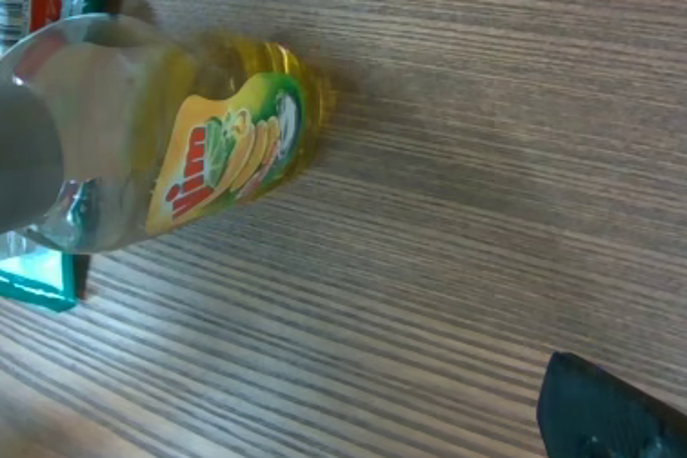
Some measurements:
> In the gripper's camera frame: up or down to point at the small yellow translucent bottle?
up
> How far would my fingertips travel in a straight line to get to the yellow label? Measure in centimetres. No need to be exact. Write numbers in words.
nine centimetres
> lateral delta fingertips to the small yellow translucent bottle
Measure in centimetres. No need to be exact. Write numbers in words.
left: three centimetres
> Camera distance of the small yellow translucent bottle? Measure in centimetres. No need to be exact. Write numbers in words.
thirteen centimetres
